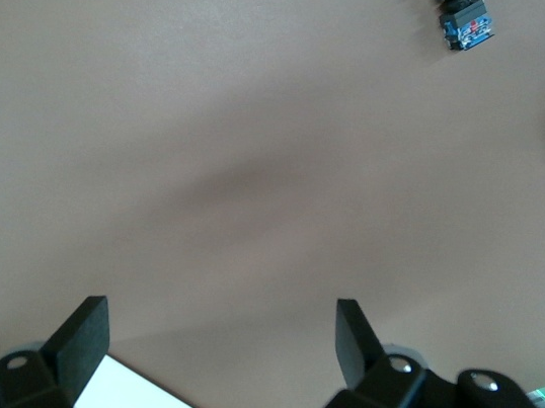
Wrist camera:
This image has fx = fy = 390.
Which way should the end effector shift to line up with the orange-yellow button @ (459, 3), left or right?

right

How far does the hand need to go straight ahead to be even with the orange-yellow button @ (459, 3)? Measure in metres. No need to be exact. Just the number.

0.24

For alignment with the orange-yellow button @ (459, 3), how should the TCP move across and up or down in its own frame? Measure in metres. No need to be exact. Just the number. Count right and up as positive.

[0.22, 0.19]

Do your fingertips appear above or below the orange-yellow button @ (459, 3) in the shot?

below

